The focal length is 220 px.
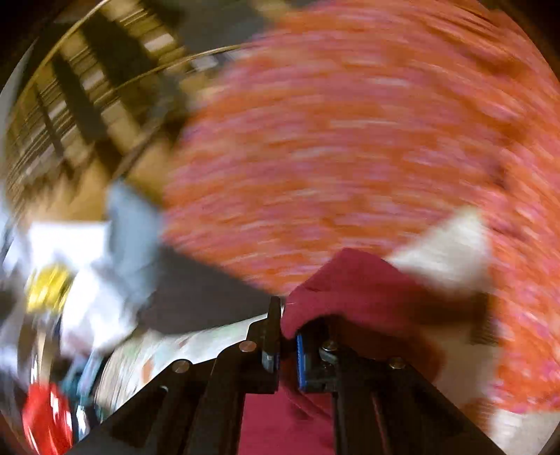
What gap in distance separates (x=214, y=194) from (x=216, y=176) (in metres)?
0.03

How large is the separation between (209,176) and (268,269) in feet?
0.57

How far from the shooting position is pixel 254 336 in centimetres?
8.8

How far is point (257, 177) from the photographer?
0.27 meters

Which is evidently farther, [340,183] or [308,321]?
[340,183]

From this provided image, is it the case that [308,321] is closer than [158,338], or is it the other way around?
[308,321]

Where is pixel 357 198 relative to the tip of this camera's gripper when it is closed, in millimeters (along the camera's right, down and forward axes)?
(96, -101, 133)

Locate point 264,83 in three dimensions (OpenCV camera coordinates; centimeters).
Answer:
(-1.9, -18.7, 19.3)

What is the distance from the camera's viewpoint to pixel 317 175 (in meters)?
0.25

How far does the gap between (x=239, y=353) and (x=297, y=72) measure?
0.26 m

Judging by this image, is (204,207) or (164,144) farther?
(164,144)

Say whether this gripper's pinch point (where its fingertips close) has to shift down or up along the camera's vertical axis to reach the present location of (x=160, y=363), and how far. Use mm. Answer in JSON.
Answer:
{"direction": "down", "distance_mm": 298}

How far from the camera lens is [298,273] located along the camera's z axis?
34.4 centimetres

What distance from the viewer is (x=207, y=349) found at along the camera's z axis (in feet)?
1.45

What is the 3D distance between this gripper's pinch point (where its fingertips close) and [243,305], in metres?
0.31

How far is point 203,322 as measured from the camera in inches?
19.05

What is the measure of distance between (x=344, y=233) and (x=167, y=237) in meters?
0.30

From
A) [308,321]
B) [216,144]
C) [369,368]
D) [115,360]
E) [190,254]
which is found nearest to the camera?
[369,368]

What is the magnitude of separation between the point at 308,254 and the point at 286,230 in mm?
51

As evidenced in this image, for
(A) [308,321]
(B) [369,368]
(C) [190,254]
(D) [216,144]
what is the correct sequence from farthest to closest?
(C) [190,254], (D) [216,144], (A) [308,321], (B) [369,368]

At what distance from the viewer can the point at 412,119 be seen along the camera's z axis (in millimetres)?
187

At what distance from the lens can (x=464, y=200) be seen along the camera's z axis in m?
0.23

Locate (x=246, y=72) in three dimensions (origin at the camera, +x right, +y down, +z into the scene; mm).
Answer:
(-41, -203, 187)

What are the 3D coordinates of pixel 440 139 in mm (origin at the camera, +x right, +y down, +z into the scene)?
(200, -137, 191)

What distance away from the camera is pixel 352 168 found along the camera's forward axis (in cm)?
24.2

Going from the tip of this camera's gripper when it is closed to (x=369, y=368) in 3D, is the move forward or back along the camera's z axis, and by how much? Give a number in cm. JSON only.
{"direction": "back", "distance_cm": 6.7}

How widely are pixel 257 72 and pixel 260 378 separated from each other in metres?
0.28
